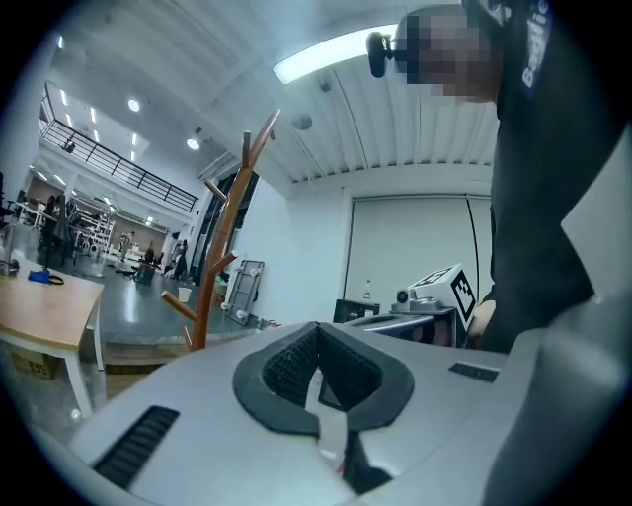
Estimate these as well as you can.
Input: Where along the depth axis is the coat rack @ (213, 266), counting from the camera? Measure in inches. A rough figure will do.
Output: 11
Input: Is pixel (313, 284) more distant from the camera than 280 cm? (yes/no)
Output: No.
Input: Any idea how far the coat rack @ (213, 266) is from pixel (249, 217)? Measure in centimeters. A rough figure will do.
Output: 327
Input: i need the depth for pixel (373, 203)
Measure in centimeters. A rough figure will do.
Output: 220
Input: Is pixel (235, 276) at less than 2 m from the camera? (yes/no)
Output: No.
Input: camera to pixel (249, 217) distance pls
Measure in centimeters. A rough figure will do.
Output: 319
